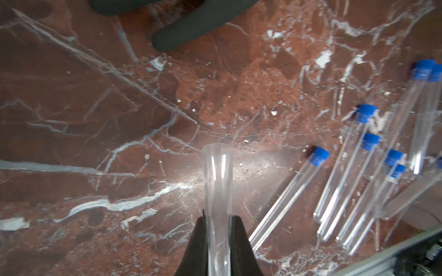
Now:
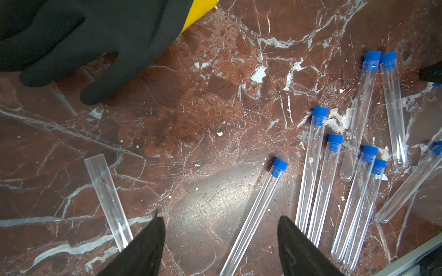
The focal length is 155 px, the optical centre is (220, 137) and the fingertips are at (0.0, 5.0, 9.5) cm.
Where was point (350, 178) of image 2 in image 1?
[372, 177]
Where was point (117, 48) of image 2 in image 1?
out of view
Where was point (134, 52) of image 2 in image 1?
[224, 1]
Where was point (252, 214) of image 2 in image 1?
[282, 196]
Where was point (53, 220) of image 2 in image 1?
[94, 173]
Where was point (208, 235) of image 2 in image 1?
[241, 210]
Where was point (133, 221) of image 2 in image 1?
[176, 186]
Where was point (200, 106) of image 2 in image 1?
[262, 80]
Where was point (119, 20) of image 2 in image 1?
out of view
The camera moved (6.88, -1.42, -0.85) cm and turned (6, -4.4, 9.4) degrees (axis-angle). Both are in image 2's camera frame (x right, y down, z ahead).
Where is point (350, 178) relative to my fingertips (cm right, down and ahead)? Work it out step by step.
Same point in image 1: (372, 177)
Lens distortion: small
With the camera's turn undone = (372, 177) rotated by (-6, 4.4, -9.4) degrees = (408, 169)
Parallax in x = 408 - 350 = 58 px
Pixels from centre = 408 - 220 = 188 px
Depth = (focal length * move right - pixels from centre * move ahead) / parallax = (155 * 6.88 - 188 * (-0.85)) / 58 = (1066.4 - (-159.8)) / 58 = 1226.2 / 58 = 21.1 cm
Right of the camera: about 17.8 cm
Down from the camera: about 5.3 cm
From the fingertips = (right, down, depth) - fingertips = (17.8, 5.3, 21.1) - (0.0, 5.0, 9.5) = (17.8, 0.3, 11.6) cm
If I closed now, would that point be between the fingertips? no
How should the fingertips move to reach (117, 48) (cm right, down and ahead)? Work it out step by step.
Same point in image 1: out of view, so can't triangulate
Depth: about 12.4 cm
Right of the camera: about -8.3 cm
Down from the camera: about -6.6 cm
From the fingertips = (right, down, depth) - fingertips = (-8.3, -6.6, 12.4) - (0.0, 5.0, 9.5) = (-8.3, -11.6, 2.9) cm
If I closed now, would that point be between the fingertips? no
